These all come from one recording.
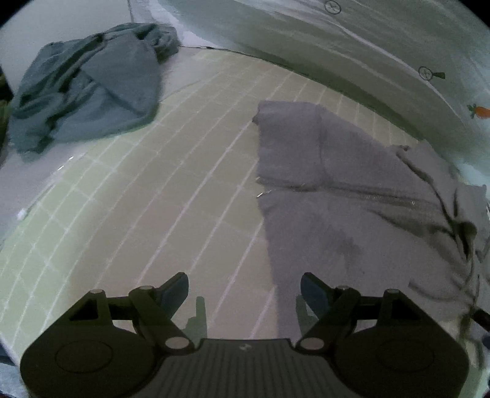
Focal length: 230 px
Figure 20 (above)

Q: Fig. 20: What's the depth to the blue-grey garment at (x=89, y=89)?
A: Looks like 243mm.
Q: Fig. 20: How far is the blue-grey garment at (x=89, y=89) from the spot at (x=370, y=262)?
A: roughly 441mm
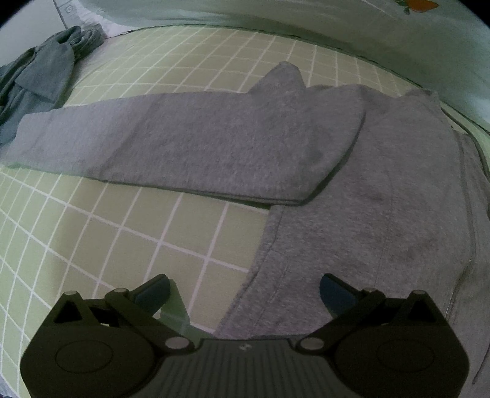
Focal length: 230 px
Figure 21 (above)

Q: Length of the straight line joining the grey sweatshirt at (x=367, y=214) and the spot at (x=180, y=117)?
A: I'd say 192mm.
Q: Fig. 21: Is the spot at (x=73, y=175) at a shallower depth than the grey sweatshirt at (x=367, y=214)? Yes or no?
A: No
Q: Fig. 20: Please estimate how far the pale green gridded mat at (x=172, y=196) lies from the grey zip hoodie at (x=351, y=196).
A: ~202mm
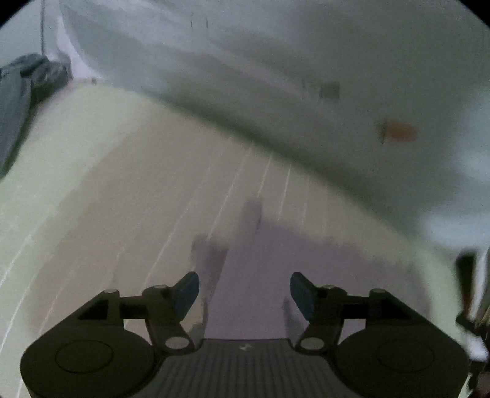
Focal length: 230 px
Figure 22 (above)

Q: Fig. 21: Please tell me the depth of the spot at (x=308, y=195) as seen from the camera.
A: About 154mm.
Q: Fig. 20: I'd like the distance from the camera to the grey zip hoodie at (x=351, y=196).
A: It's 245mm away.
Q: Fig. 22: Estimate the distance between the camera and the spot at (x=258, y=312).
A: About 210mm from the camera.
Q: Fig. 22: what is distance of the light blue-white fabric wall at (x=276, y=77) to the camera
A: Maybe 261mm.
